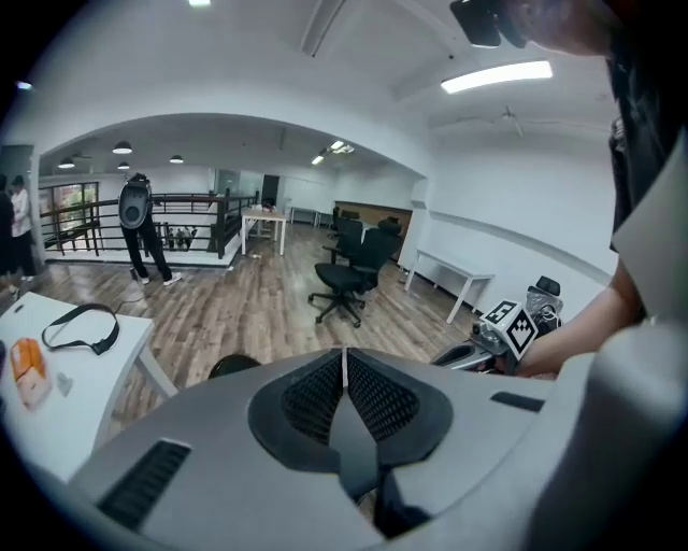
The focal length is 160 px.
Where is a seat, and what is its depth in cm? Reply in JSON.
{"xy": [352, 280], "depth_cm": 148.2}
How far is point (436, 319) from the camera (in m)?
1.98
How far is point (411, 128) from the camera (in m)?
2.37
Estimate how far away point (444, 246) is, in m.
2.91
